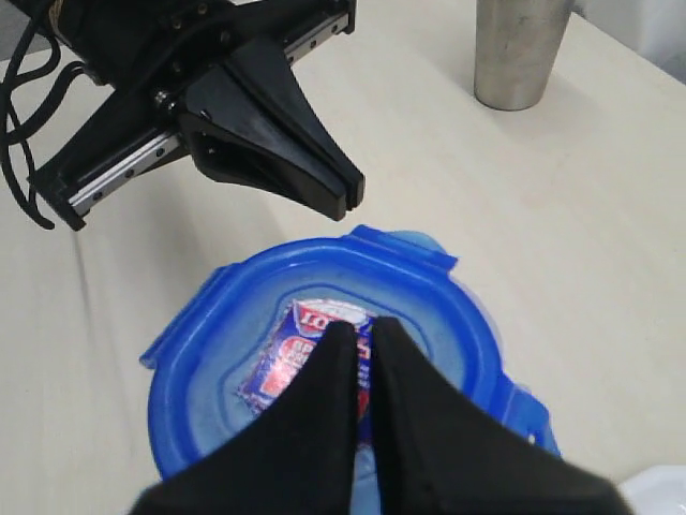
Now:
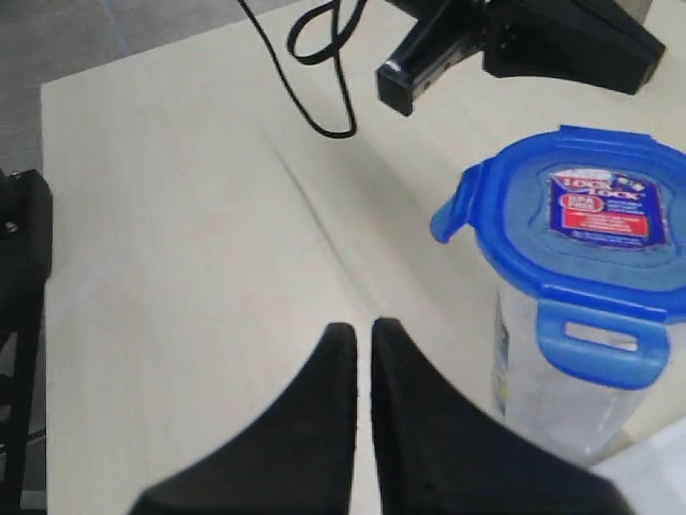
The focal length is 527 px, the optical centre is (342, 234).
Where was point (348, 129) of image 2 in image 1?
hidden
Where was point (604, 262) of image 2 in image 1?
hidden
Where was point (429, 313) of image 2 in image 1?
hidden
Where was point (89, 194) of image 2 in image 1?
out of view
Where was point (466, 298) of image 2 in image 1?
hidden
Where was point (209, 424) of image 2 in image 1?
out of view
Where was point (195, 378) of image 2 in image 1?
out of view
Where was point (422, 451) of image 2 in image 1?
on the gripper
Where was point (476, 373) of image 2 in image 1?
hidden
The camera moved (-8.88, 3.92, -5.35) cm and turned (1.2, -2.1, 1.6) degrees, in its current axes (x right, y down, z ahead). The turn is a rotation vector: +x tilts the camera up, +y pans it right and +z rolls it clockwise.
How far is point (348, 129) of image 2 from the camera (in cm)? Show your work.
In image 1: hidden, so can't triangulate
Estimated depth ≈ 53.2 cm
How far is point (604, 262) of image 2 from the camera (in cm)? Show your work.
In image 1: hidden, so can't triangulate
Estimated depth ≈ 18.0 cm
